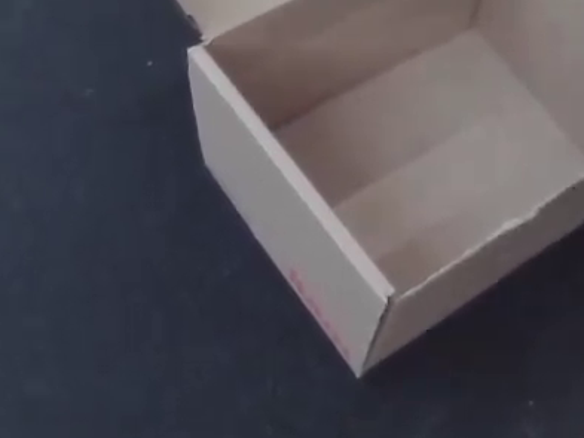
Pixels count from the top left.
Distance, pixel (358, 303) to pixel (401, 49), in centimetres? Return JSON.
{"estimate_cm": 16.5}
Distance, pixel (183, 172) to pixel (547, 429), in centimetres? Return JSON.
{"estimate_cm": 20.6}
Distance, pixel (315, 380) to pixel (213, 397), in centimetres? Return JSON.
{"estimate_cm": 4.4}
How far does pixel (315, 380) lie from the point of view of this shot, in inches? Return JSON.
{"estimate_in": 13.6}
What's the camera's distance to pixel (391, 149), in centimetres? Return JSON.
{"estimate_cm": 39.3}
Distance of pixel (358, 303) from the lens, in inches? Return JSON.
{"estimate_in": 11.4}
